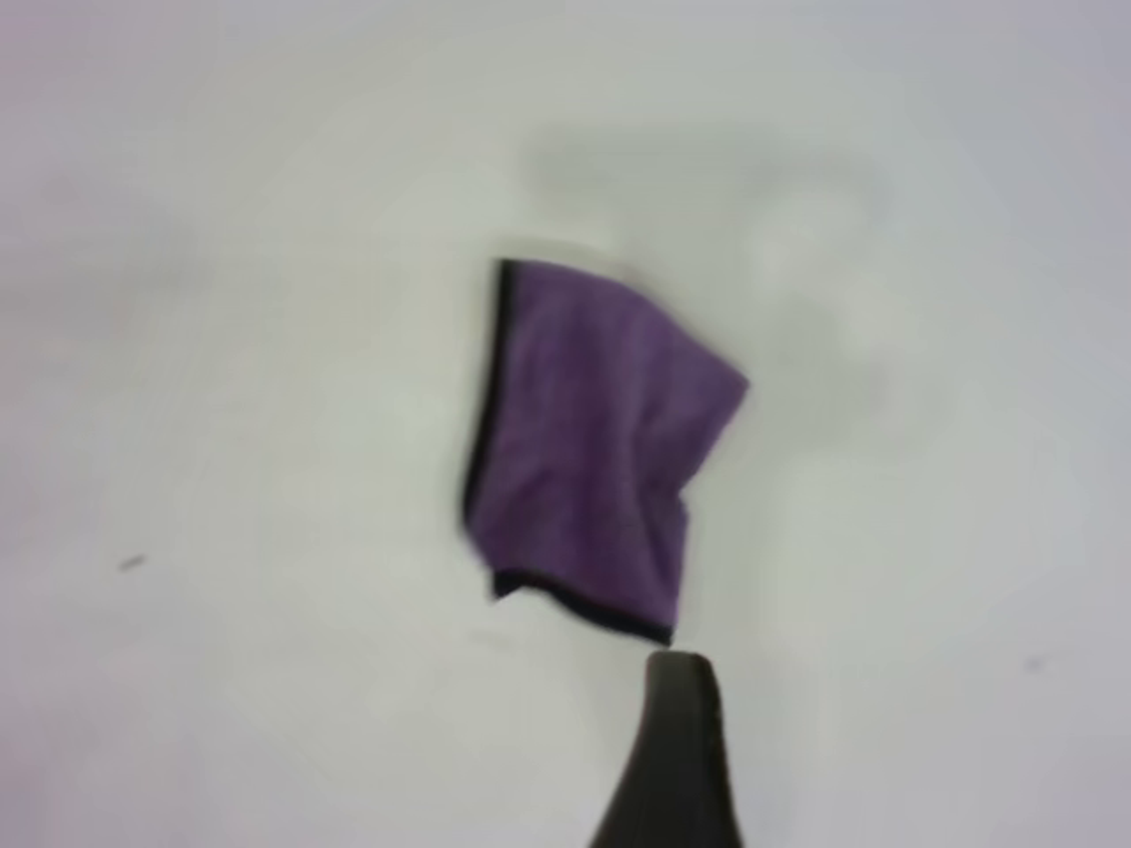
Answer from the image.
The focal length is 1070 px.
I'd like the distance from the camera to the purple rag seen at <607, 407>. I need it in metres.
About 0.404 m.
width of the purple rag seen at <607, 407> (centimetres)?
Close to 8.6 cm.
